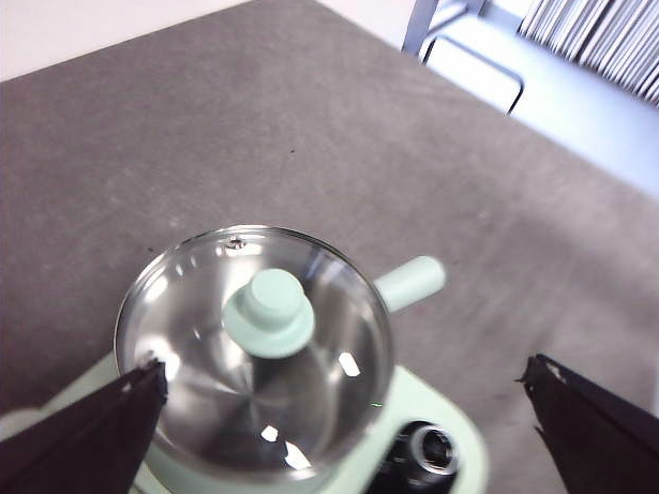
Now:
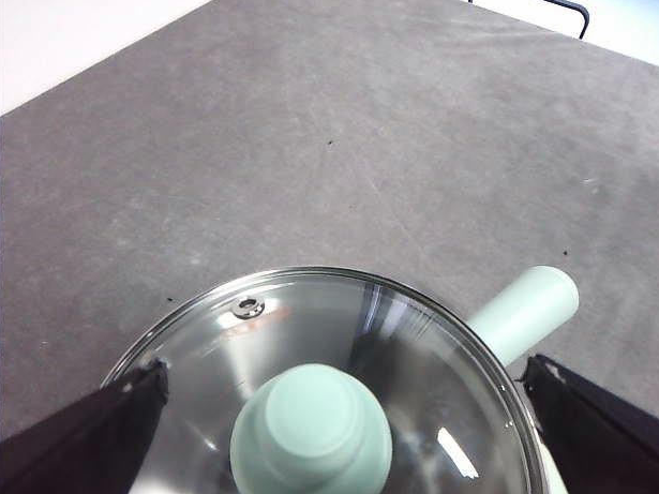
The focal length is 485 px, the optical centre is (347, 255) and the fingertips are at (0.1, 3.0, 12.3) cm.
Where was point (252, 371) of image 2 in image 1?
[234, 285]
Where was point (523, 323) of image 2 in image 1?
[406, 288]
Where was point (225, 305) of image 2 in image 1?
[221, 240]
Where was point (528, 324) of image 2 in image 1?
[410, 289]
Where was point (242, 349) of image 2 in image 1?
[229, 270]
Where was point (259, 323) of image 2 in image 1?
[242, 256]
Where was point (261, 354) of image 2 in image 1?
[239, 273]
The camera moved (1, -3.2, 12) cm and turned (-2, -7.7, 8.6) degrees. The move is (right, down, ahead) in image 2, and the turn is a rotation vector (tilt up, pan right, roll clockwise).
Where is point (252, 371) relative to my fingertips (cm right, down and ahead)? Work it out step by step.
Same point in image 1: (234, 285)
Lens distortion: small
Without the rotation = (234, 285) rotated by (2, 7.7, -8.6) degrees = (305, 279)
Shift in y = 279 − 371 = -92 px
Pixels from centre = 279 − 255 = 24 px
Depth = (focal length × move down − pixels from centre × move ahead) / shift = (485 × (-3.2) − 24 × 12) / (-92) = (-1552 − 288) / (-92) = -1840 / (-92) = 20.0 cm
Right of the camera = (x − centre x) × depth / focal length = (252 − 347) × 20.0 / 485 = -3.9 cm
Down from the camera = (y − centre y) × depth / focal length = (371 − 255) × 20.0 / 485 = 4.8 cm
From the fingertips = (right, down, depth) − fingertips = (-3.9, 4.8, 20.0) − (0.1, 3.0, 12.3) = (-4.0, 1.8, 7.7) cm
Is that point where the fingertips would close? no
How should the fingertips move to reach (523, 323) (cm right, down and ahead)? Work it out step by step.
Same point in image 1: (406, 288)
Lens distortion: small
Without the rotation = (406, 288) rotated by (2, 7.7, -8.6) degrees = (476, 257)
Shift in y = 257 − 323 = -66 px
Pixels from centre = 257 − 255 = 2 px
Depth = (focal length × move down − pixels from centre × move ahead) / shift = (485 × (-3.2) − 2 × 12) / (-66) = (-1552 − 24) / (-66) = -1576 / (-66) = 23.9 cm
Right of the camera = (x − centre x) × depth / focal length = (523 − 347) × 23.9 / 485 = 8.7 cm
Down from the camera = (y − centre y) × depth / focal length = (323 − 255) × 23.9 / 485 = 3.4 cm
From the fingertips = (right, down, depth) − fingertips = (8.7, 3.4, 23.9) − (0.1, 3.0, 12.3) = (8.6, 0.4, 11.6) cm
Is that point where the fingertips would close? no
